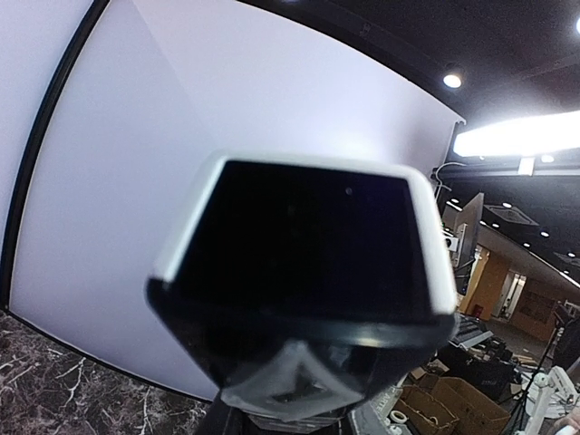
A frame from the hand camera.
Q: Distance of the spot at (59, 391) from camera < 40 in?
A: yes
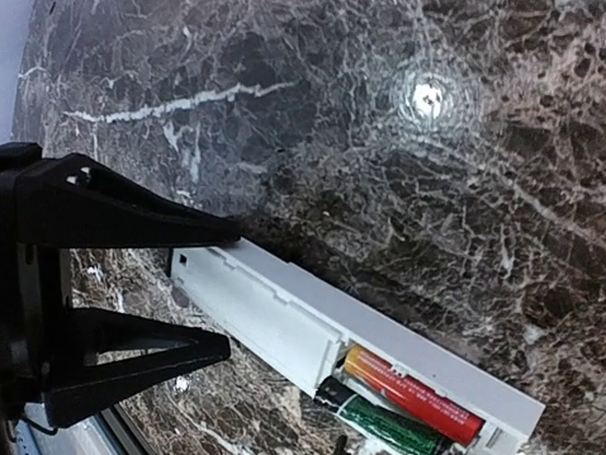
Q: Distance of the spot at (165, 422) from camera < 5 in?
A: no
